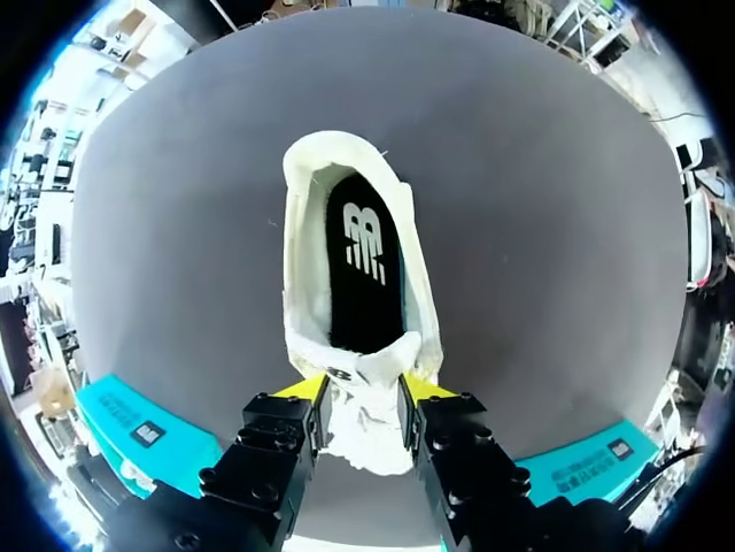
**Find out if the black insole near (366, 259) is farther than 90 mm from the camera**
Yes.

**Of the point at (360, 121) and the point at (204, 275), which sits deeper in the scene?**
The point at (204, 275).

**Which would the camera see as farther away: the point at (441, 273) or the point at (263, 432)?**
The point at (441, 273).

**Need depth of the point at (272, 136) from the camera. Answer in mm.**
208 mm.

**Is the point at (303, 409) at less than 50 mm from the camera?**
No.

